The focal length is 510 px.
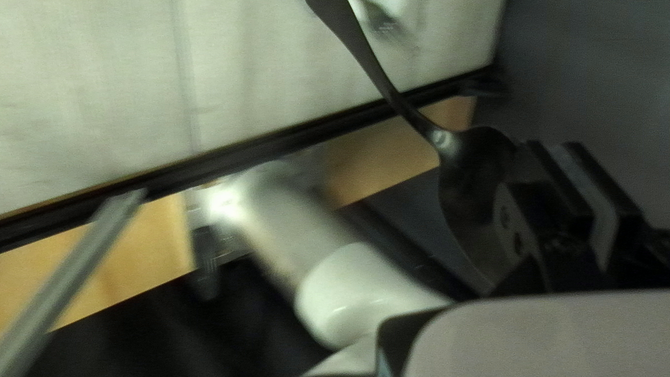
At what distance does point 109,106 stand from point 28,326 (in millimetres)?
188

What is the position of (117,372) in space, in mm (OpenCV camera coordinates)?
(-311, 263, 756)

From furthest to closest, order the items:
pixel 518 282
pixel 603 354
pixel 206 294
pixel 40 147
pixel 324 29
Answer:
1. pixel 206 294
2. pixel 324 29
3. pixel 40 147
4. pixel 518 282
5. pixel 603 354

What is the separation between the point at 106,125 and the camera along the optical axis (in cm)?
46.0

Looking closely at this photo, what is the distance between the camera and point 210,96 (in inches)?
20.01

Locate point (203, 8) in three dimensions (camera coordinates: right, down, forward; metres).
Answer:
(-0.116, -0.158, 0.456)

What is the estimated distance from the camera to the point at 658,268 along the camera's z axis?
0.367 ft

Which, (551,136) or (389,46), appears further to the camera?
(551,136)

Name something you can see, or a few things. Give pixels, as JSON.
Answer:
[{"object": "spoon", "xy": [466, 172]}]

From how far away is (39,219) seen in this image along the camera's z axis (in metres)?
0.452

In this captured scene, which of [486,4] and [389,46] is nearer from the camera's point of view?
[389,46]

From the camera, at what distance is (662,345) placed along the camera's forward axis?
7.6 cm

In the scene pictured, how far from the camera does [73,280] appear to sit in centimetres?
40.5

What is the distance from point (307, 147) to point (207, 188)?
0.401ft

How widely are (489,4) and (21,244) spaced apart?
61.4 centimetres

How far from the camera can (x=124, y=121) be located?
467 mm

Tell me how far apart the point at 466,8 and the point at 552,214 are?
0.604 m

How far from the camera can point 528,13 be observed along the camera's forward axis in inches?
27.46
